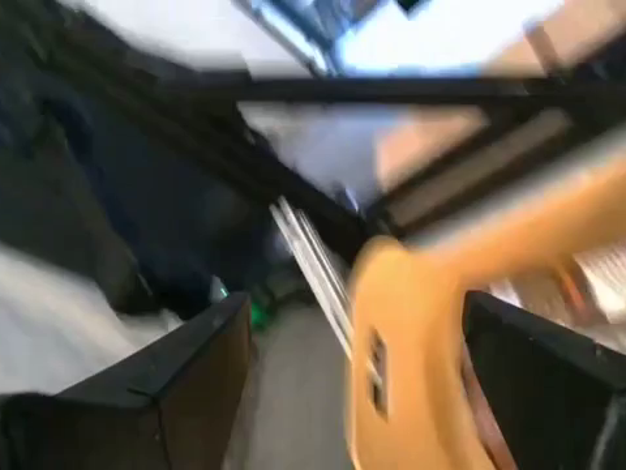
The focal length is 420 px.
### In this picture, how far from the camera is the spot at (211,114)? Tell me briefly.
27.8cm.

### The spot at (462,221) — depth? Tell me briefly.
It's 32.6cm away.

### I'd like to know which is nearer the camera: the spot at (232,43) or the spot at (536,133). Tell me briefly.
The spot at (536,133) is nearer.

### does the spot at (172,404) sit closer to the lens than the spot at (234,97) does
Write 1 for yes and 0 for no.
1

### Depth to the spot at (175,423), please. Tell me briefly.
Roughly 6.4cm from the viewpoint.

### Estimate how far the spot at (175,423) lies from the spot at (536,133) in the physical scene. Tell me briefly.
About 31.1cm.

